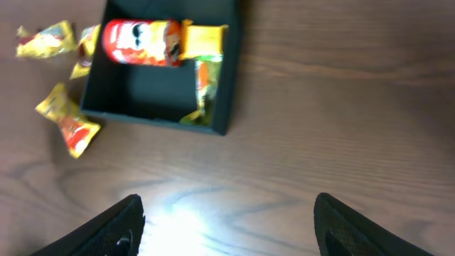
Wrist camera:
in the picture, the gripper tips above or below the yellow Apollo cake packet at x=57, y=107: below
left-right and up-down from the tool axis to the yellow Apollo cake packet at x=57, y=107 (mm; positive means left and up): +282, -58
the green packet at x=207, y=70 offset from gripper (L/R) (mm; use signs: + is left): +28
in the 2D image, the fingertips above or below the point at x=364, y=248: above
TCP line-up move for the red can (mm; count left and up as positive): +123, +45
